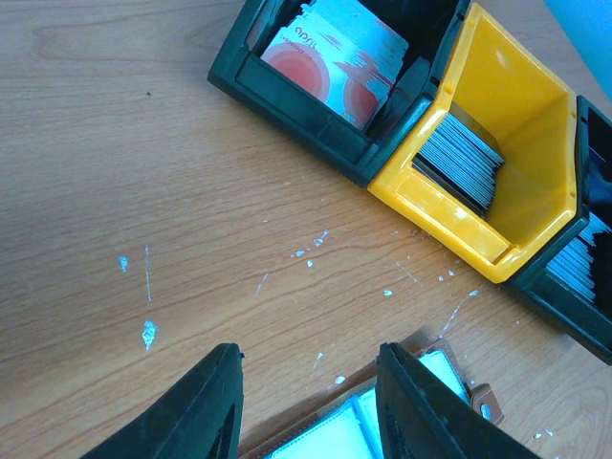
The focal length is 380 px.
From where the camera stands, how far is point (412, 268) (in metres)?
0.27

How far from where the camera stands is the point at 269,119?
23.7cm

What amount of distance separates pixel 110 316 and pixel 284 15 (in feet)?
0.76

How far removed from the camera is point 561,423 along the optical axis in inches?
10.92

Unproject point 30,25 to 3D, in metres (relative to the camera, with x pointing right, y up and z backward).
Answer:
(-0.160, 0.120, -0.217)

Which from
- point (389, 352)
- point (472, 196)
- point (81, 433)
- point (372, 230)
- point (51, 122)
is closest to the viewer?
point (389, 352)

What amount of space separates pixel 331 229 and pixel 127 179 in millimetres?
129

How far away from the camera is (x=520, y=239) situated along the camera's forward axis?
10.04 inches

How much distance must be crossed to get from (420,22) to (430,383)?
326 millimetres

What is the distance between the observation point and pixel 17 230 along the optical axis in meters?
0.18

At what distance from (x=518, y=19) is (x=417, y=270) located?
1.495ft

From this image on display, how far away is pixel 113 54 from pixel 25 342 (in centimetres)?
17.4

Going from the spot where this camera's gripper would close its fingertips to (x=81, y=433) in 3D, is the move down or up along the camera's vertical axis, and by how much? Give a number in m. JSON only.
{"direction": "down", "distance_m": 0.053}

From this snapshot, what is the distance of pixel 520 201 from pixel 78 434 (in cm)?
30.6

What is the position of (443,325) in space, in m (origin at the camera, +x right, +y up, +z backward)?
(0.099, -0.067, -0.264)

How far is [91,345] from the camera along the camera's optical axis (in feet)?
0.57

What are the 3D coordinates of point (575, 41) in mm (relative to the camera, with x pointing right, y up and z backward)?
(439, 305, -598)

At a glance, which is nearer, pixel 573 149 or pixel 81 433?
pixel 81 433

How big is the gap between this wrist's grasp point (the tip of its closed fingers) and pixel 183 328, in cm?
11.7

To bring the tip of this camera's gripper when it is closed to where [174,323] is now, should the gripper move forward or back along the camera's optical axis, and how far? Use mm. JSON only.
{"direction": "forward", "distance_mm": 96}

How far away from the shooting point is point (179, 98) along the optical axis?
0.24 meters

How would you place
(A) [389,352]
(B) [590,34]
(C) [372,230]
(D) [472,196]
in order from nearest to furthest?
(A) [389,352] < (C) [372,230] < (D) [472,196] < (B) [590,34]

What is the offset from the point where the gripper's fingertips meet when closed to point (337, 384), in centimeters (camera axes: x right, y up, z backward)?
(1.8, -5.4, -12.1)

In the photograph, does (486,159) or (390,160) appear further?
(486,159)

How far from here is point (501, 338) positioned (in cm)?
28.3

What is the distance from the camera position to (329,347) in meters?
0.22

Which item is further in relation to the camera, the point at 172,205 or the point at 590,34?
the point at 590,34
